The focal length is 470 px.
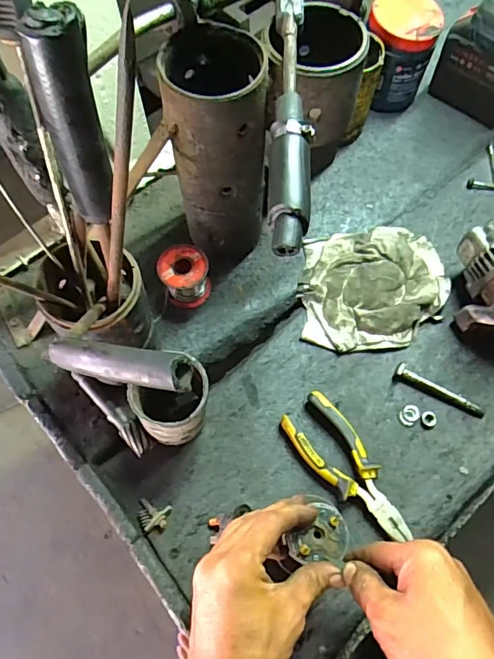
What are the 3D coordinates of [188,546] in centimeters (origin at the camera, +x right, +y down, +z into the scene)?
(-5.6, 21.0, 45.4)

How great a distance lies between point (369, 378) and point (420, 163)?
1.028ft

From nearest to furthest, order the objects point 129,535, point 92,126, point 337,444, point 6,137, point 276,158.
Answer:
point 92,126 < point 6,137 < point 276,158 < point 129,535 < point 337,444

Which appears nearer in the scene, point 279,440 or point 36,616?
point 279,440

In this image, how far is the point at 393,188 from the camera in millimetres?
617

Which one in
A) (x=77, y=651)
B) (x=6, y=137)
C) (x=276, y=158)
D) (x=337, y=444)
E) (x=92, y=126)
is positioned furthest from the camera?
(x=77, y=651)

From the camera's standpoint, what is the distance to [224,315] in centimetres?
54.7

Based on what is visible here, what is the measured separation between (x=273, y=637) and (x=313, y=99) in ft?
1.353

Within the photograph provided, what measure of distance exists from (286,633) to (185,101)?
0.402m

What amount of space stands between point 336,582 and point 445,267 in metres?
0.390

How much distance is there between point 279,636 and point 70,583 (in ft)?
3.383

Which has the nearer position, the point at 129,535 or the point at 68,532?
the point at 129,535

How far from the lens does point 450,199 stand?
0.618 m

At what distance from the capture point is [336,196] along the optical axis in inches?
24.07

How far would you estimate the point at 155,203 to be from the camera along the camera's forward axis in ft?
1.964

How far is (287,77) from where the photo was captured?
0.361 meters

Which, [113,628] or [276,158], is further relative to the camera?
[113,628]

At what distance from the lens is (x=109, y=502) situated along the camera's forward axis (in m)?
0.457

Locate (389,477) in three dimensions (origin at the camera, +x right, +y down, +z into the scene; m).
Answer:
(0.149, 0.155, 0.489)

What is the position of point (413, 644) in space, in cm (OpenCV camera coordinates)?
(10.2, 19.2, 28.7)

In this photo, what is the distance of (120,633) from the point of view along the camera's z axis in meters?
1.106

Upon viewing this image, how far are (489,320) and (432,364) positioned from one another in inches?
3.08

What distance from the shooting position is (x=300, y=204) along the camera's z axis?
0.317m
